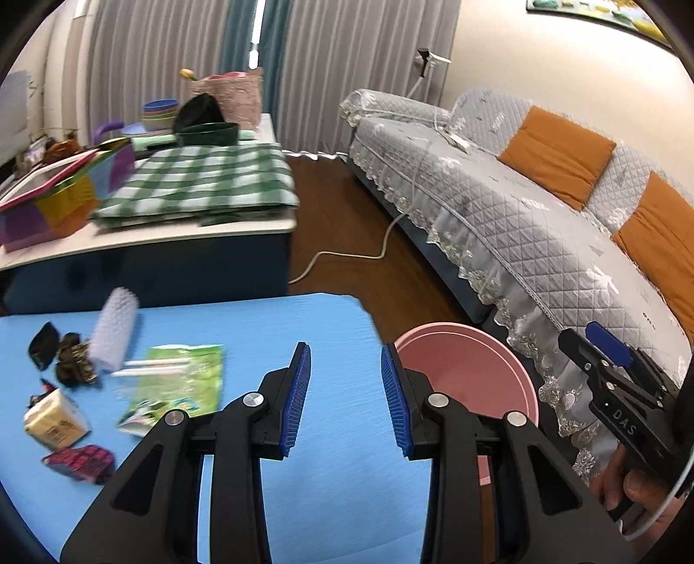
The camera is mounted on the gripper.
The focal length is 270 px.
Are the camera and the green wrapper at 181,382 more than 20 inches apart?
No
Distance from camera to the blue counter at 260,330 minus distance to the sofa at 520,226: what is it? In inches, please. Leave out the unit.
-9
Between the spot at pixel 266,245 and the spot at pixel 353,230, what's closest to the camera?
spot at pixel 266,245
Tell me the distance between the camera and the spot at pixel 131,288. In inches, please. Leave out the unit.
10
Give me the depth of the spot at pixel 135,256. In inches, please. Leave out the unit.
9
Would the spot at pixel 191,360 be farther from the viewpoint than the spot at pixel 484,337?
No
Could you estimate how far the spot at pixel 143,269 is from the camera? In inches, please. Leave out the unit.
9
